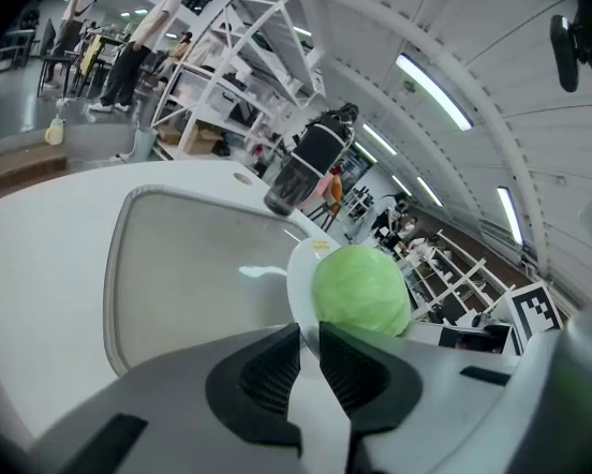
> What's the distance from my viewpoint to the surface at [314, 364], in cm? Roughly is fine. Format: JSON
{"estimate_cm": 17}
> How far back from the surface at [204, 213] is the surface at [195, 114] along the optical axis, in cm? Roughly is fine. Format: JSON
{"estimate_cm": 86}
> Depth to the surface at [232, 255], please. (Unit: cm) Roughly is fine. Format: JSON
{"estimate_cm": 21}
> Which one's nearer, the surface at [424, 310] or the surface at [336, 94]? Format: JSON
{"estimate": "surface at [424, 310]"}
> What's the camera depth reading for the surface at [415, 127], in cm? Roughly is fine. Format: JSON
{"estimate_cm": 245}
